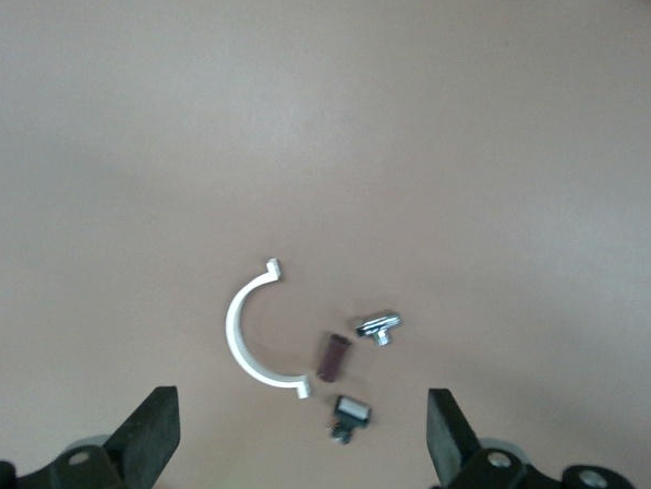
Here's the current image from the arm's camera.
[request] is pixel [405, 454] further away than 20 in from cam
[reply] yes
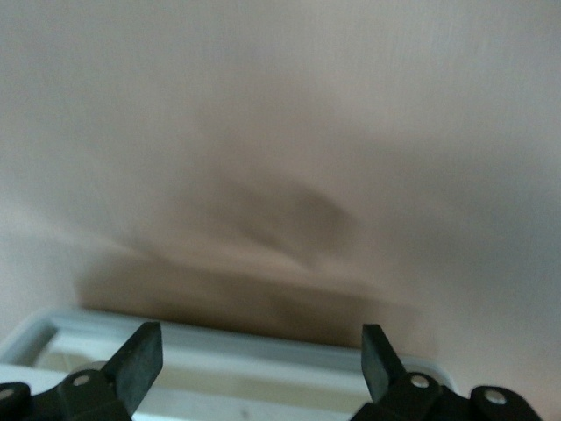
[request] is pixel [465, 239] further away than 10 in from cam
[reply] no
